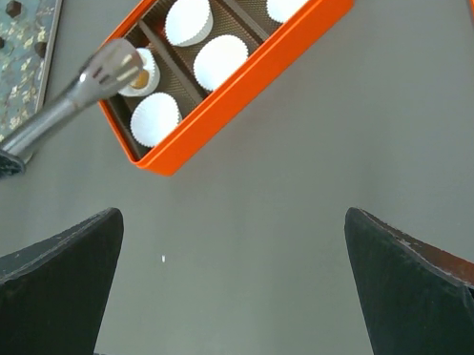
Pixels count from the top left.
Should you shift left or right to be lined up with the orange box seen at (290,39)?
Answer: right
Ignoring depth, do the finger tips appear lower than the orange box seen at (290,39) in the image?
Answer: yes
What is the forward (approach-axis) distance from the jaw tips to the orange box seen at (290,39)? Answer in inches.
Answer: 11.2 in
